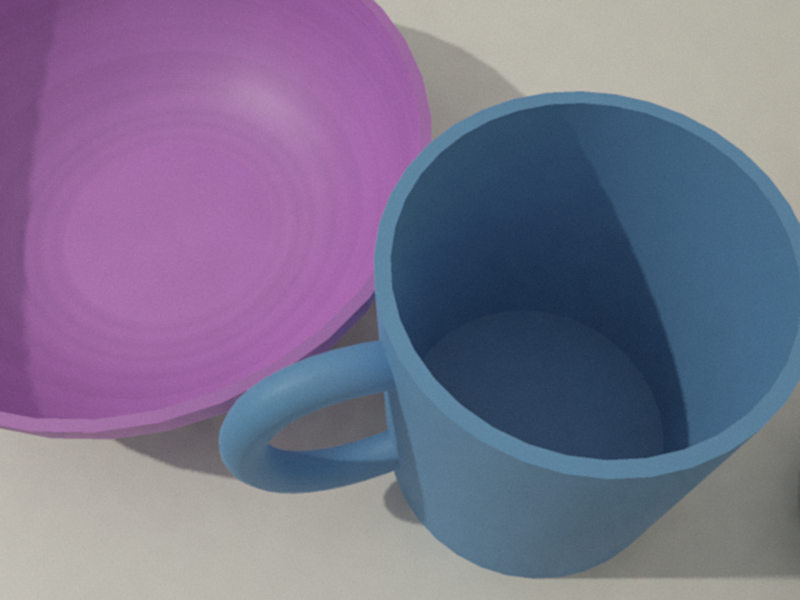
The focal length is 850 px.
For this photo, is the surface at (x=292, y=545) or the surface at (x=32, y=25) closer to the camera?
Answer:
The surface at (x=292, y=545).
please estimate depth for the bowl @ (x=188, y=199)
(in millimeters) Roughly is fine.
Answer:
About 268mm.
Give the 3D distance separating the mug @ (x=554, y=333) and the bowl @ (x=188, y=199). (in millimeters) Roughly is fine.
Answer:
About 120mm.
